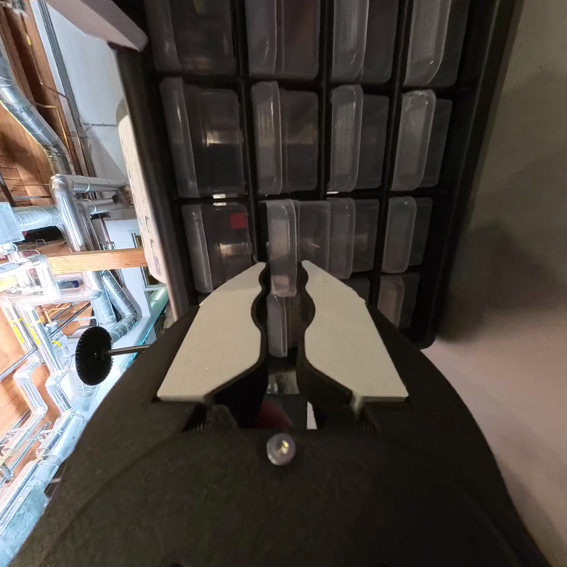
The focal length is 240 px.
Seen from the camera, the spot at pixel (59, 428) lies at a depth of 97.5 in.
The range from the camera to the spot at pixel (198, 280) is 6.0 in.
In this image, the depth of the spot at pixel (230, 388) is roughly 2.6 in.
